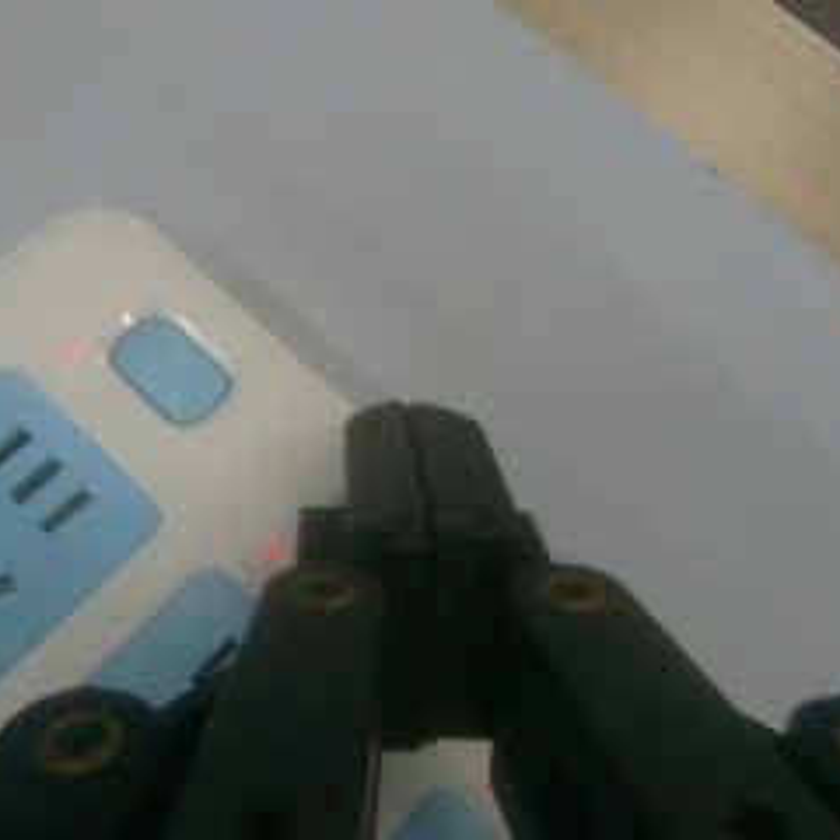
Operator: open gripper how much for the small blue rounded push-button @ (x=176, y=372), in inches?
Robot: 0.5 inches
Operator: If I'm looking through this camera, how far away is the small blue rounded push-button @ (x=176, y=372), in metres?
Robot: 0.115 metres
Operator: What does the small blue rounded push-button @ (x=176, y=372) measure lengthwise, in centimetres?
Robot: 1.9 centimetres
